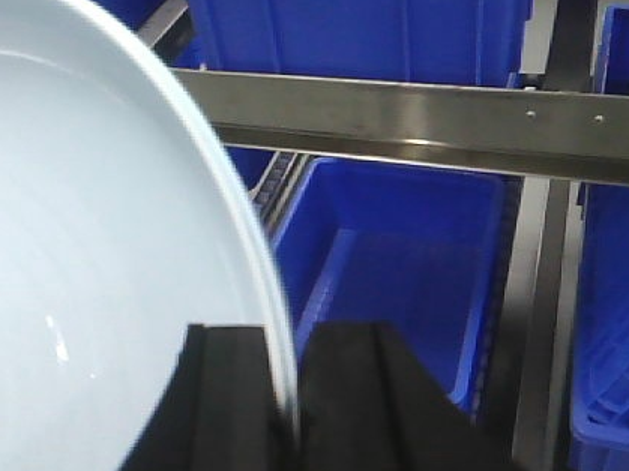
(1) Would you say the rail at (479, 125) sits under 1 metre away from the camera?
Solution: Yes
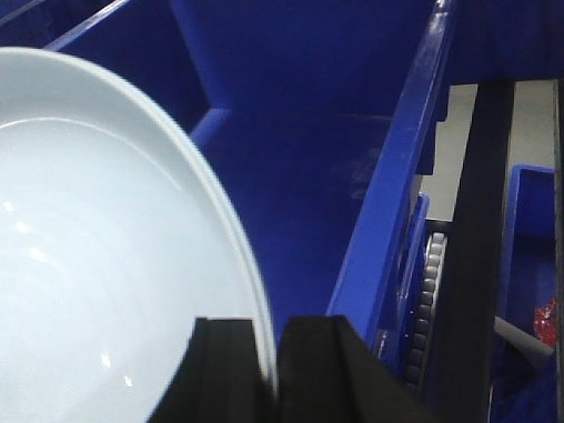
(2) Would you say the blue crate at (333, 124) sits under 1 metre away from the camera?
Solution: Yes
